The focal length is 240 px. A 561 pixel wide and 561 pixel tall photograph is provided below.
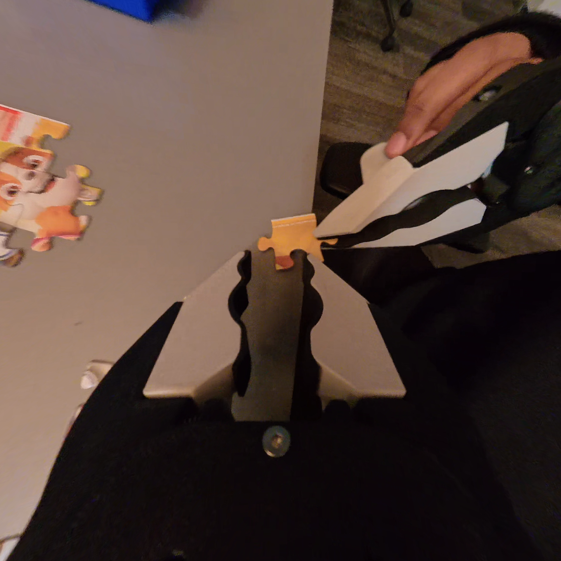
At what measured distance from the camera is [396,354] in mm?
74

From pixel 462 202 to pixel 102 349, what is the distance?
0.223 m

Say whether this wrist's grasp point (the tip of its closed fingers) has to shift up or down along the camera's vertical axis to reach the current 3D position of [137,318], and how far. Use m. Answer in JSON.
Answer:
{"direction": "down", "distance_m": 0.037}

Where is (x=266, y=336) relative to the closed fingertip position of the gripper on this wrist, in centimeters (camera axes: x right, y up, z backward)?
(-0.9, -5.1, 0.0)

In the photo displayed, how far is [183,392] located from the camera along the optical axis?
2.49 inches

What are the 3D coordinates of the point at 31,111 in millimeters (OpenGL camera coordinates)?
(-163, 111, -155)

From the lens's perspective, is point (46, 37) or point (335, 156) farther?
point (335, 156)

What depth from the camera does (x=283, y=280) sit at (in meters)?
0.164

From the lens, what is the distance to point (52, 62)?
6.53 inches

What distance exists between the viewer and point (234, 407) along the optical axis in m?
0.139

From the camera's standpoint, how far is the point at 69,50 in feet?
0.561

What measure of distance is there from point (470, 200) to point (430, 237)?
2.9 centimetres

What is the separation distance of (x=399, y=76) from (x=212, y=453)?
1878 millimetres

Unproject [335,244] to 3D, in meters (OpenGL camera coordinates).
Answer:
(0.037, 0.025, -0.159)

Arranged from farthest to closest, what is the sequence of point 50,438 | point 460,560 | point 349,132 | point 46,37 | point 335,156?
point 349,132
point 335,156
point 46,37
point 50,438
point 460,560

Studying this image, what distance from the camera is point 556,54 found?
116mm

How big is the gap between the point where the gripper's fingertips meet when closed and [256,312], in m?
0.039

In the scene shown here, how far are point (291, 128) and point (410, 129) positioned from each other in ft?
0.325

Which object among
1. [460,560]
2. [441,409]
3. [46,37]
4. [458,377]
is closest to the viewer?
[460,560]

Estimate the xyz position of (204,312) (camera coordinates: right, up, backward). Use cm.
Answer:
(-2.9, -1.2, -9.0)

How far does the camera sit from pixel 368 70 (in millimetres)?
1285

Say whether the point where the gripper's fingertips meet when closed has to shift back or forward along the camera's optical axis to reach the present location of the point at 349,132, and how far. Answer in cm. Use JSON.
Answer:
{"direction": "forward", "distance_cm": 99.8}

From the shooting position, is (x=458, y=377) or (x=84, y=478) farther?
(x=458, y=377)

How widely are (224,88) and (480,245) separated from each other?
13.36 inches

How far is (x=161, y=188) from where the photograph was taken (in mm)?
162

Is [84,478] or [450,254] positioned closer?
[84,478]

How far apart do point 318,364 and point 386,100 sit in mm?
1645
